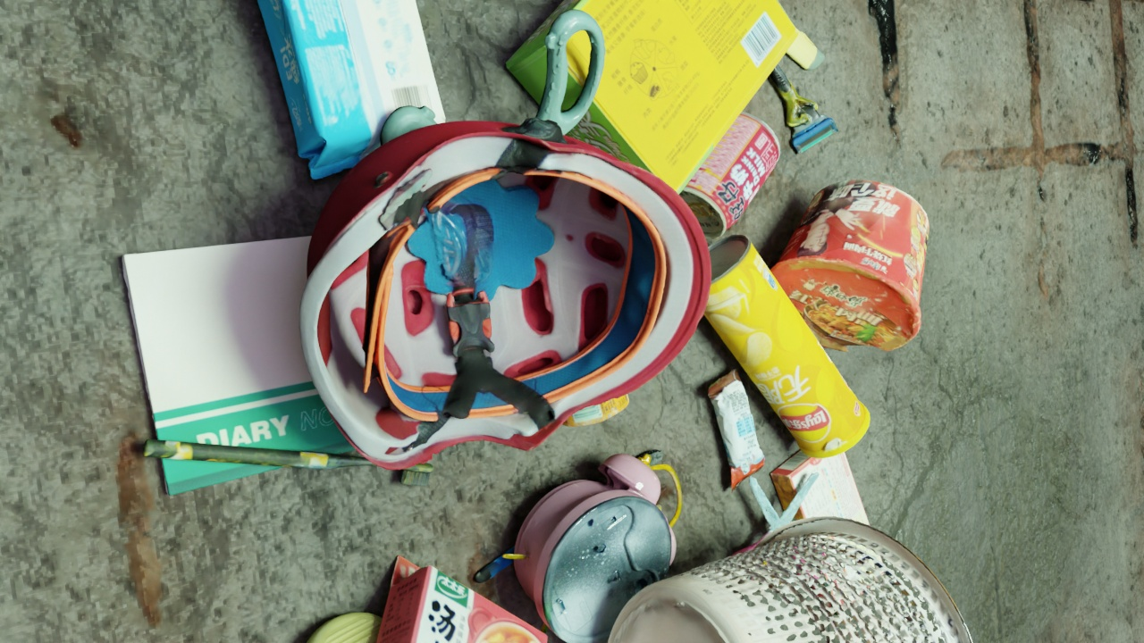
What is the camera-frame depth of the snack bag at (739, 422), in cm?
73.0
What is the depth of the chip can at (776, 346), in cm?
72.7
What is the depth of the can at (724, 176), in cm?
69.6
